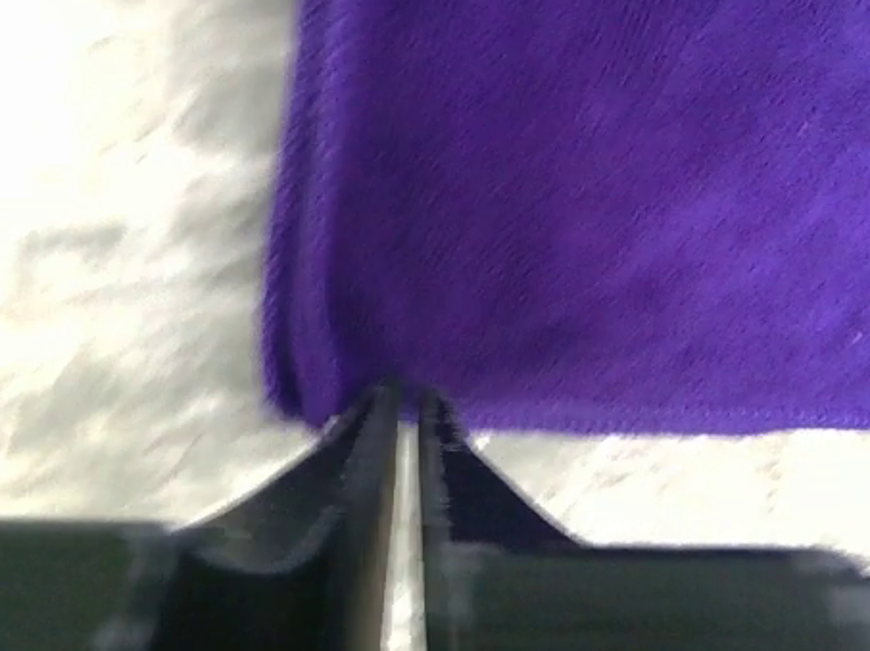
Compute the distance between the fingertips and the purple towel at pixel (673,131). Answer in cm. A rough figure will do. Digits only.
7
